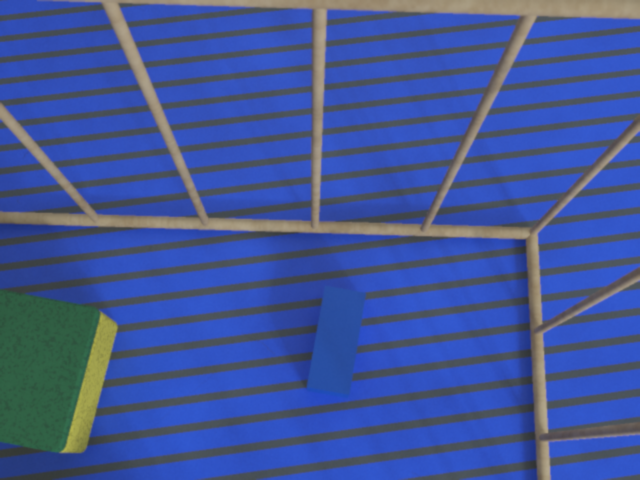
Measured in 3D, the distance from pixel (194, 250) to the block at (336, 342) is 0.081 m.
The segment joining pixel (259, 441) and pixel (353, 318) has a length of 0.067 m.
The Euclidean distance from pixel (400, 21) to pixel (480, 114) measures 0.172 m.
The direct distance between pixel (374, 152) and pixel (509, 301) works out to 0.094 m.
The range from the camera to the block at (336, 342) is 0.326 m.
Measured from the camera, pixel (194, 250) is 0.355 m away.
